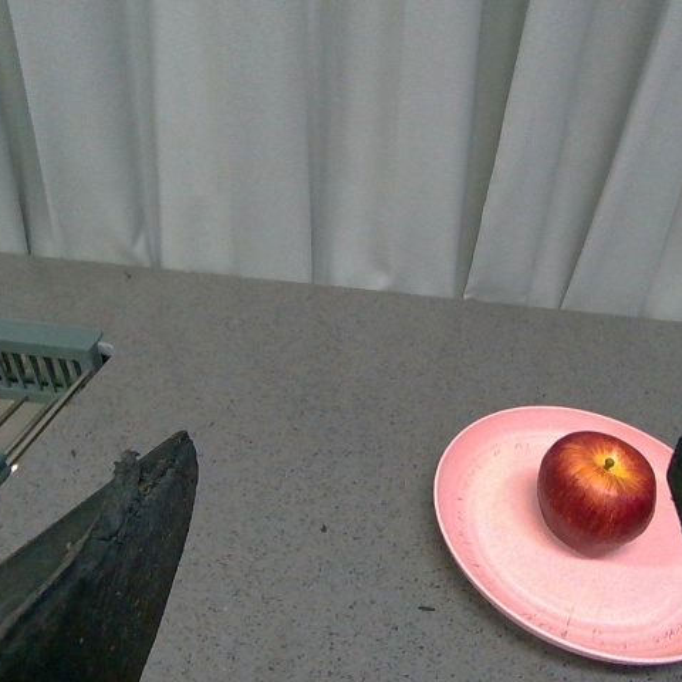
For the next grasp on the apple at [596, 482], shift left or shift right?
right
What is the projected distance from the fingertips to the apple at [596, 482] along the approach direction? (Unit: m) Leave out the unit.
0.205
